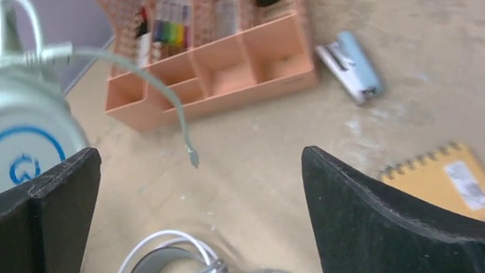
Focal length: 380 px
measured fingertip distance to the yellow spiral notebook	37.5 cm
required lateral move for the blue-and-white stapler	right
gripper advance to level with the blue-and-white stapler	30.6 cm
